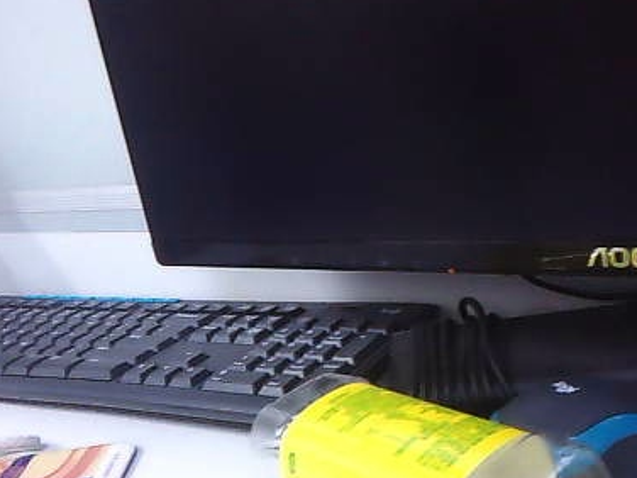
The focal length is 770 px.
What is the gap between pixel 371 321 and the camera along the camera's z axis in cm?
45.5

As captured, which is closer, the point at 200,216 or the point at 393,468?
the point at 393,468

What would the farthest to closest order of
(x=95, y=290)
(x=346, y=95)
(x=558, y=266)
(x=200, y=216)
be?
(x=95, y=290)
(x=200, y=216)
(x=346, y=95)
(x=558, y=266)

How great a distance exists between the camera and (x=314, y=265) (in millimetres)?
394

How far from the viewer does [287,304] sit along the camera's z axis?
0.528 metres

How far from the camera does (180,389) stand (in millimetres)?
419

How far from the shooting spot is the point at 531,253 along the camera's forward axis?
32.1 cm

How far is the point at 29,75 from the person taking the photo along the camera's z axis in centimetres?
63.3

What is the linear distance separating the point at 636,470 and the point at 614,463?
1.1 cm

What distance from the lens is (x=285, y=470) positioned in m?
0.289

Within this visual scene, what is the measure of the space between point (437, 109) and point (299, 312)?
0.214 metres

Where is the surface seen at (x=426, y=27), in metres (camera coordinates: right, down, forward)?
(0.044, -0.086, 0.317)

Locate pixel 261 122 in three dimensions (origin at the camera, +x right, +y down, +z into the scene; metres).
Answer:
(-0.028, -0.057, 0.382)

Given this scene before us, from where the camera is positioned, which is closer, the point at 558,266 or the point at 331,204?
the point at 558,266

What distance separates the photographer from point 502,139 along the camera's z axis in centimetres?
31.2

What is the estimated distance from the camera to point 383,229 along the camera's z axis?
1.183ft

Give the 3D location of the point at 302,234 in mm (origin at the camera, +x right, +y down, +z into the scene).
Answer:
(-8, -2, 391)

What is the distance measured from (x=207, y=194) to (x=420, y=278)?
0.144 metres

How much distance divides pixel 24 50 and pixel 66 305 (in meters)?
0.204

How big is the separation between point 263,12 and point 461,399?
0.663ft

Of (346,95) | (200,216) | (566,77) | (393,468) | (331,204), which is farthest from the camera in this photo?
(200,216)

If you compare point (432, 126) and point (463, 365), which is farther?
point (463, 365)

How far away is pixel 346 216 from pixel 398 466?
14.8cm
